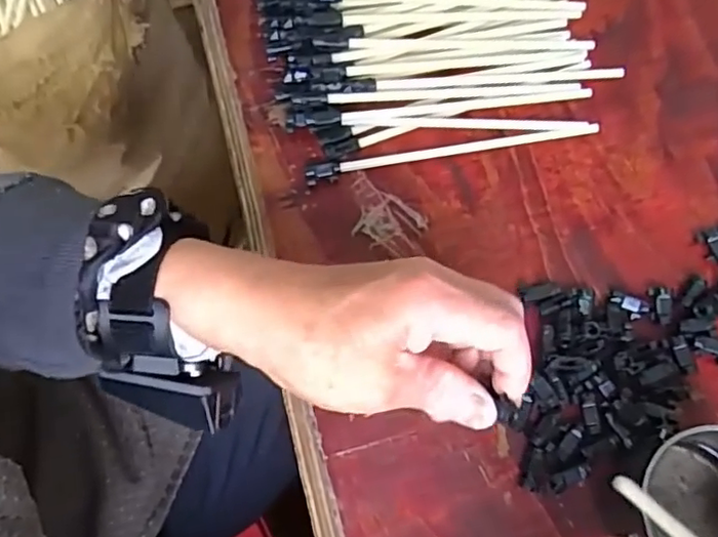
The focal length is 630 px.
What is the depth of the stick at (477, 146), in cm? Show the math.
Edge pixels: (304, 175), (595, 123)
Physical size ≈ 19.7 cm
Size in pixels = √((595 - 304)² + (175 - 123)²) = 296 px
Depth = focal length · physical size / size in pixels = 630 · 19.7 / 296 = 41.9 cm
